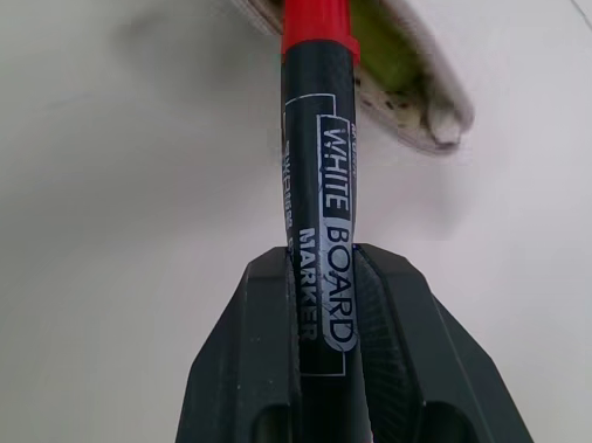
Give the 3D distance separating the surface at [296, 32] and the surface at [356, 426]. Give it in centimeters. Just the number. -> 8.5
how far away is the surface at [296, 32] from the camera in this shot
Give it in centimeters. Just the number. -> 10.6
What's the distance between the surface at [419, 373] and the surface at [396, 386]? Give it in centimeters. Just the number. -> 0.5
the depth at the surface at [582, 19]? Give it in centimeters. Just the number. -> 29.5
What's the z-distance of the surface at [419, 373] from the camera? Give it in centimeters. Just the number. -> 6.1
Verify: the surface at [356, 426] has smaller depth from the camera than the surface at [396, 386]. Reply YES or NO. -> NO
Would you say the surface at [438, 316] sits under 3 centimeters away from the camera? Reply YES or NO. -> NO
